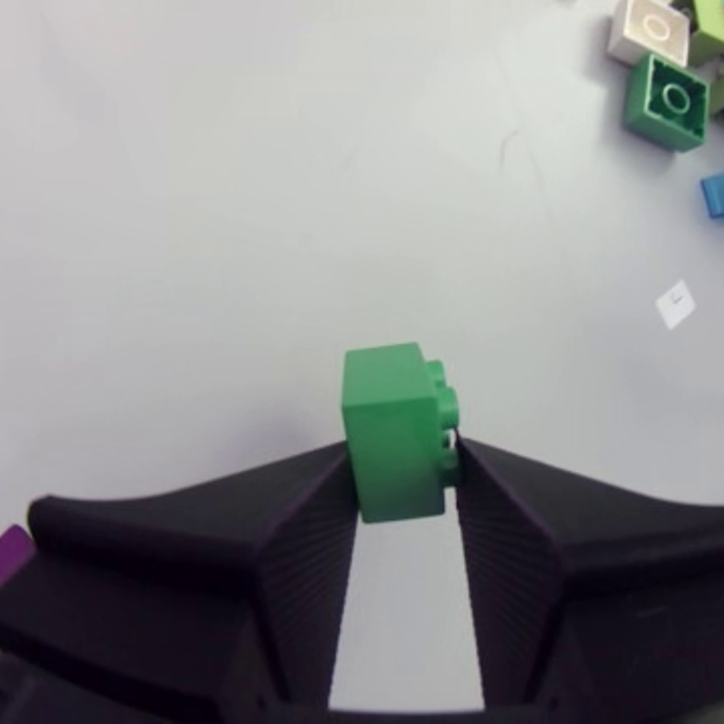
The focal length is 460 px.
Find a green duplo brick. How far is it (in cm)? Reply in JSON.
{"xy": [395, 427], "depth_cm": 9.5}
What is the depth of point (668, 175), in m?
0.171
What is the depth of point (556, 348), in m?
0.177
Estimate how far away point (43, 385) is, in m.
0.177
